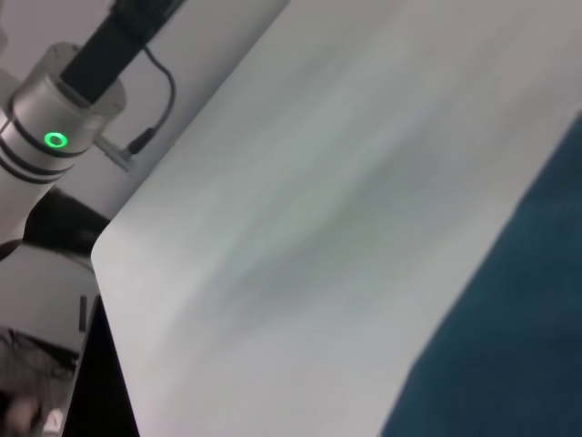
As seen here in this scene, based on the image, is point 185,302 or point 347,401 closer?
point 347,401

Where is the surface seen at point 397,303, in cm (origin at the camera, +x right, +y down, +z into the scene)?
(6.3, 5.1, 34.0)

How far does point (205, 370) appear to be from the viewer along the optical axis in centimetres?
43.3

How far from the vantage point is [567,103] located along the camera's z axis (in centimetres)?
33.4

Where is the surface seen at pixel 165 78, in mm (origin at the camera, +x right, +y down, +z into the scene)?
(-166, -181, 708)

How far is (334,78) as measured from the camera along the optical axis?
533 millimetres

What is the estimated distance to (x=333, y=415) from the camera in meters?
0.329

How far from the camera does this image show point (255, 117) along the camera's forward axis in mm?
603

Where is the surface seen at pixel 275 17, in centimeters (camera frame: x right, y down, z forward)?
(-2.7, -26.4, 72.3)

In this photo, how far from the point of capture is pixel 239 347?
42.0cm

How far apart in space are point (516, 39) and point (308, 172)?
0.620ft

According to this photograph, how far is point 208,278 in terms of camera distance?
50.0cm

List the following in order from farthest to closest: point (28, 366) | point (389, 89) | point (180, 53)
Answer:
1. point (28, 366)
2. point (180, 53)
3. point (389, 89)

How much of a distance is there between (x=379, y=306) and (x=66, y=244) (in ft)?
4.693

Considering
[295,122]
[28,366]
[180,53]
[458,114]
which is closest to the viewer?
[458,114]

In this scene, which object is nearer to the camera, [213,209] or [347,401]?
[347,401]

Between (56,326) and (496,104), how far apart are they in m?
1.564

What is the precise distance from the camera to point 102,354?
0.590 metres

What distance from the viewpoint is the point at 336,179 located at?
44.8 cm

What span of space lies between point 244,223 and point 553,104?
274 mm

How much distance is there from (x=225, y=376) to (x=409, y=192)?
191mm

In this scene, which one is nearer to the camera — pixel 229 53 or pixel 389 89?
pixel 389 89

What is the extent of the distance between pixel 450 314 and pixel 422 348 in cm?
2.5
